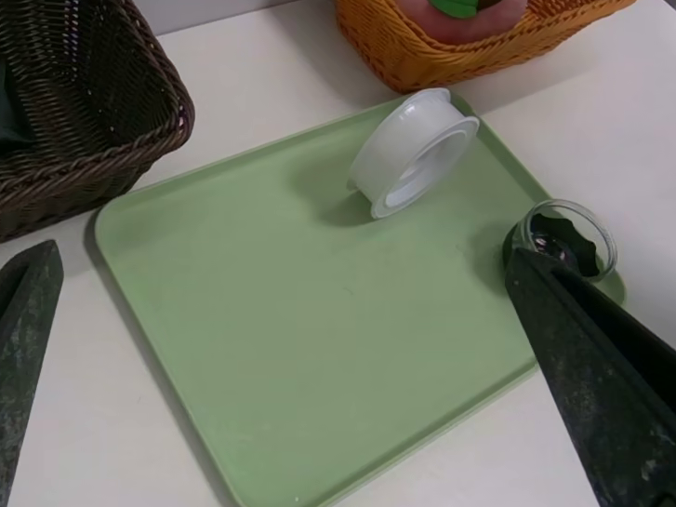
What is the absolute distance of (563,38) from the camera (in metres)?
0.670

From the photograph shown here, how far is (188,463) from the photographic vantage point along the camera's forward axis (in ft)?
1.220

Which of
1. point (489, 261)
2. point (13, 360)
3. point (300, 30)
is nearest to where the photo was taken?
point (13, 360)

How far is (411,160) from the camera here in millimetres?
449

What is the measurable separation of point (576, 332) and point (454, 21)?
49.4cm

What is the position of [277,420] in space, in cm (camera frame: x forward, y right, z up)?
(40.3, -4.2, -11.3)

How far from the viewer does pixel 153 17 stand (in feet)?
1.781

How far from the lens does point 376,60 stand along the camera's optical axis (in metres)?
0.603

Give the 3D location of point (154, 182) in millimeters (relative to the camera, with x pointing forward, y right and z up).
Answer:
(476, -150, 58)

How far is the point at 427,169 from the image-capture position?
519mm

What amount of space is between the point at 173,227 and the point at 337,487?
226mm

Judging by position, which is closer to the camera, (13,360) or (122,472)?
(13,360)

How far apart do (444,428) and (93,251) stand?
0.935ft

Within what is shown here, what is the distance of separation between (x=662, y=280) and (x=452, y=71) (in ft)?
0.860

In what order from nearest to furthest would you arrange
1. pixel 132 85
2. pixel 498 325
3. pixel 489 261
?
pixel 132 85 → pixel 498 325 → pixel 489 261

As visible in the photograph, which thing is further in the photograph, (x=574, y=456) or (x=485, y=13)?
(x=485, y=13)

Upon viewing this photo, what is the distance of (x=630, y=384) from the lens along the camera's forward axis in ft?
0.302

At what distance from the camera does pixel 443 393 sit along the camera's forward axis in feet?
1.483

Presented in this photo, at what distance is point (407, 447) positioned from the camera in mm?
419

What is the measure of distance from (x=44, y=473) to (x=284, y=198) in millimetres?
278

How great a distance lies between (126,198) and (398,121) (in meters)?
0.212

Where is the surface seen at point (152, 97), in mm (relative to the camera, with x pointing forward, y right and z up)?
(415, -131, 111)

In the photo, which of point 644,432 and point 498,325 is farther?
point 498,325
